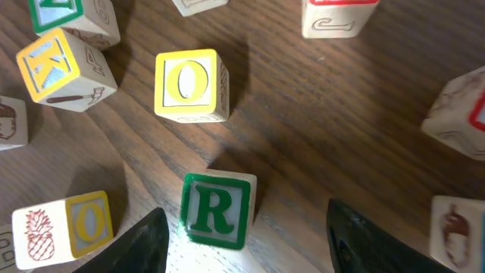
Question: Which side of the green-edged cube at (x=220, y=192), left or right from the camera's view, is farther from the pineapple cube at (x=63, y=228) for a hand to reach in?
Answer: right

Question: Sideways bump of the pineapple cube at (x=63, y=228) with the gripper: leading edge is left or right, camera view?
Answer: left

